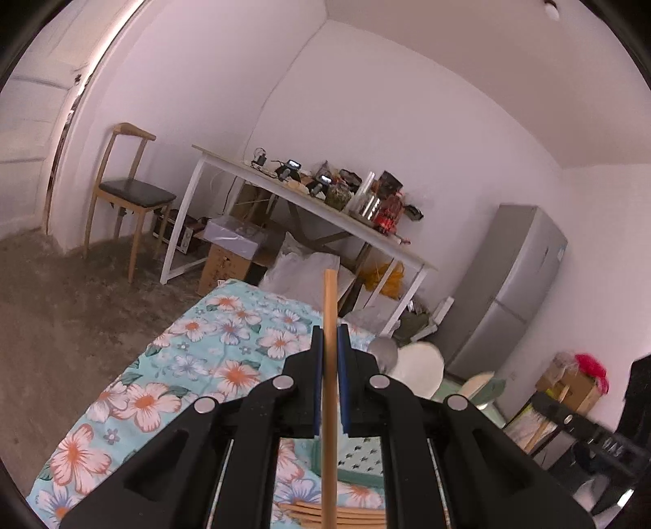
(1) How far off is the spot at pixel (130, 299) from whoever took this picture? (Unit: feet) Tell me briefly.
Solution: Close to 2.9 feet.
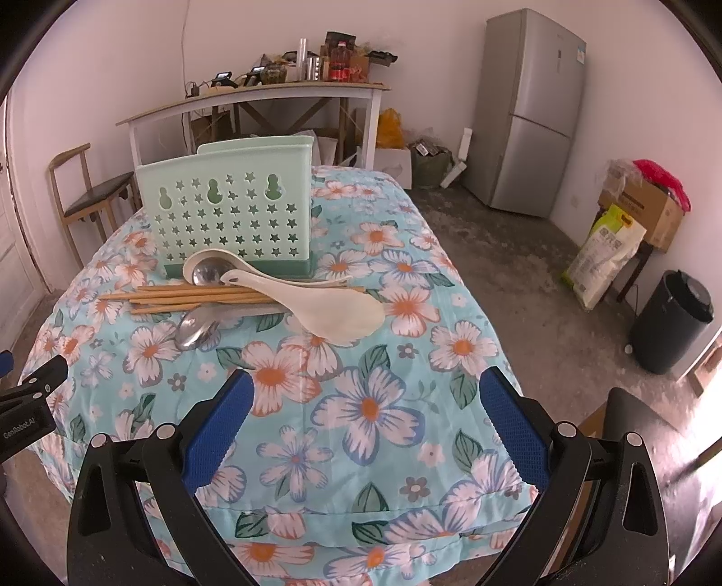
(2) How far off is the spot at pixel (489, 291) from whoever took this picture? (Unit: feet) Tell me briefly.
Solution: Close to 3.6 feet.
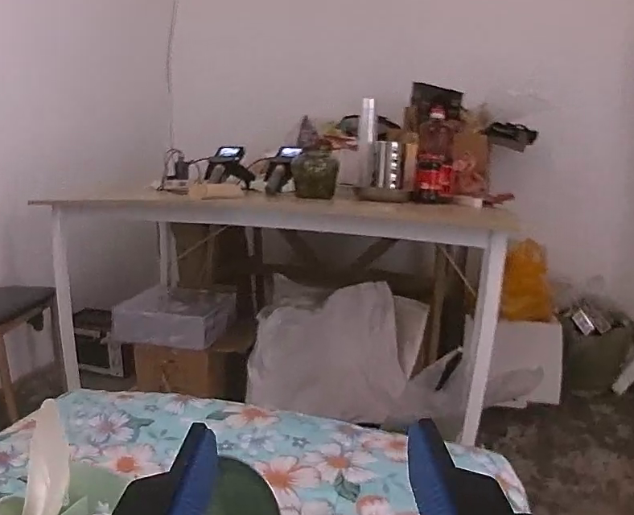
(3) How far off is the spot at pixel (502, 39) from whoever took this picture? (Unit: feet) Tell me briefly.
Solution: Close to 6.2 feet.
